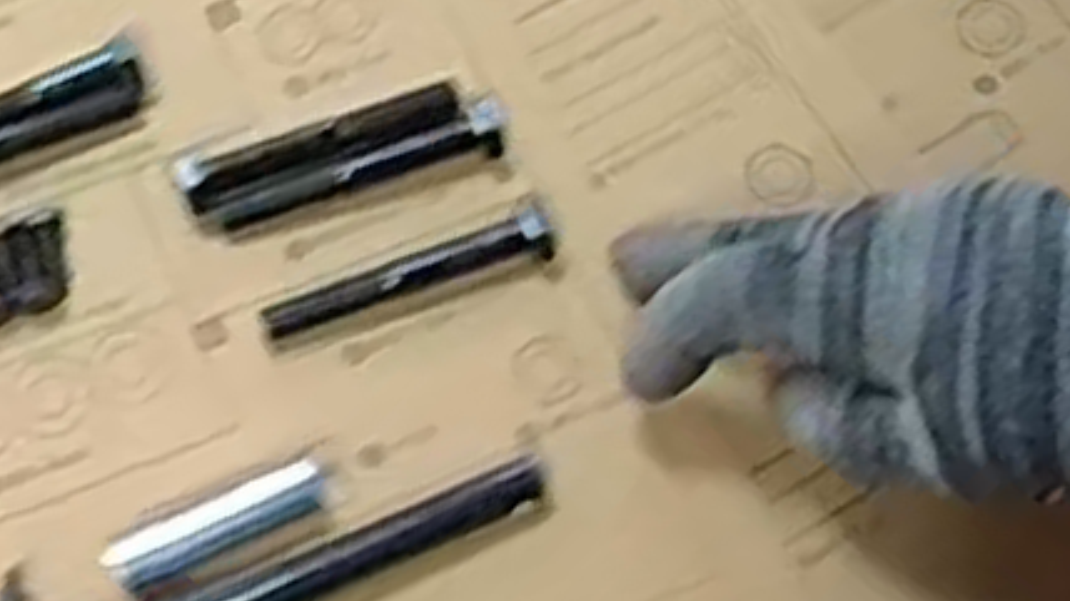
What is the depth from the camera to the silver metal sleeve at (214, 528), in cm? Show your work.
Opposite edges: (109, 578), (327, 474)
Physical size across the line of sight ~ 5.6 cm
Size in pixels = sqrt((327 - 109)**2 + (578 - 474)**2) = 242 px
Focal length ~ 1750 px
Depth = focal length * physical size / size in pixels = 1750 * 5.6 / 242 = 40.5 cm
